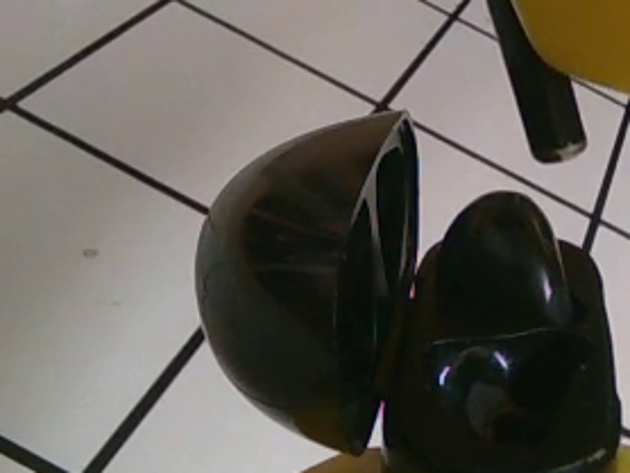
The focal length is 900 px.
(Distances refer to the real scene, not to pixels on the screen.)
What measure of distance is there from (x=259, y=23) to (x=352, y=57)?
42mm

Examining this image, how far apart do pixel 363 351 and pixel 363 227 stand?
1.1 centimetres

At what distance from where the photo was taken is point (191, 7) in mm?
384

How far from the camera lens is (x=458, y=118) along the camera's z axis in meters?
0.381

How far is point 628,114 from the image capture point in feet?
1.396

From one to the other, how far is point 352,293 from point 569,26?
0.029 metres

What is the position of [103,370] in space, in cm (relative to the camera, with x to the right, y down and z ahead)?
(-5.5, 3.5, 25.3)

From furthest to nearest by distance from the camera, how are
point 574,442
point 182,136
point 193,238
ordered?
point 182,136
point 193,238
point 574,442

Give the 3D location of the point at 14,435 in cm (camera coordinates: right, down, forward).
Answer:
(-7.2, 4.8, 23.5)

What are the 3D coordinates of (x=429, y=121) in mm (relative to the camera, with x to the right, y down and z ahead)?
(48, -49, 373)

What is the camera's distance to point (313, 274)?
0.073 meters

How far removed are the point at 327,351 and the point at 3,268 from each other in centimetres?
21.6

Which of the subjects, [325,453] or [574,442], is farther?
[325,453]

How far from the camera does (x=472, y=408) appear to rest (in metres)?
0.077

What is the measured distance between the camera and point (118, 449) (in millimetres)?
239

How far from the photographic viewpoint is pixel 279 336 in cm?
7.2

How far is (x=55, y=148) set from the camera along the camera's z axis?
306 millimetres

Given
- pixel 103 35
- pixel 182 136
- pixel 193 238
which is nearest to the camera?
pixel 193 238

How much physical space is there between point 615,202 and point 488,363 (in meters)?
0.315

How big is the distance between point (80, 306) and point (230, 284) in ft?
0.654

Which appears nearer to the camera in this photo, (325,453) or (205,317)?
(205,317)

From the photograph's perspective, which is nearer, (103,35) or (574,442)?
(574,442)

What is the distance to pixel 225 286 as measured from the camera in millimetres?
76
